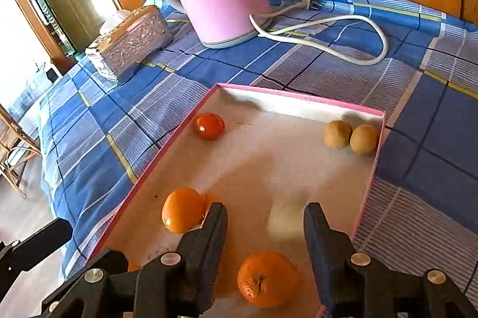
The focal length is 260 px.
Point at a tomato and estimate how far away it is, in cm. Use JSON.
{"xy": [210, 125], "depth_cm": 26.3}
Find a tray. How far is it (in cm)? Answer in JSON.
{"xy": [271, 154], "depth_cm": 24.5}
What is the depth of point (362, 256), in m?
0.080
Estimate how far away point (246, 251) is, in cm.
19.0
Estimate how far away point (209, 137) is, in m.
0.269
